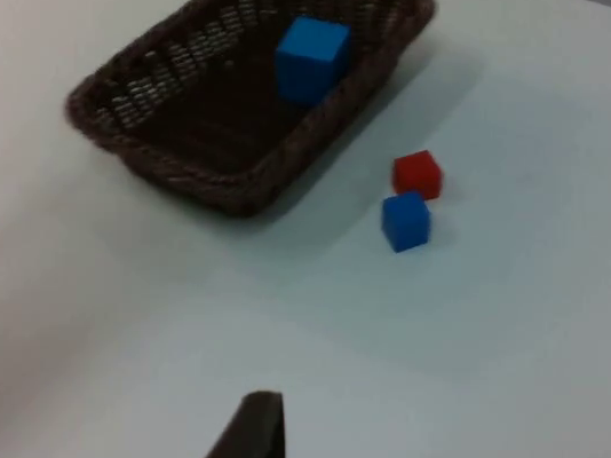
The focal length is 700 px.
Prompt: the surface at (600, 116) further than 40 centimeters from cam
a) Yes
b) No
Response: a)

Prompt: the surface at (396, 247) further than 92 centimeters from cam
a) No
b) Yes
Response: a)

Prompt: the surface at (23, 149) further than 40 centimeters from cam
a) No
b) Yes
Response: b)

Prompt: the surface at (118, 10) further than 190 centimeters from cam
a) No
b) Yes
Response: a)

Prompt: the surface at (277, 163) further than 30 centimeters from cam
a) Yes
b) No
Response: a)

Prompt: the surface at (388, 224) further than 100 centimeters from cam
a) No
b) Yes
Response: a)

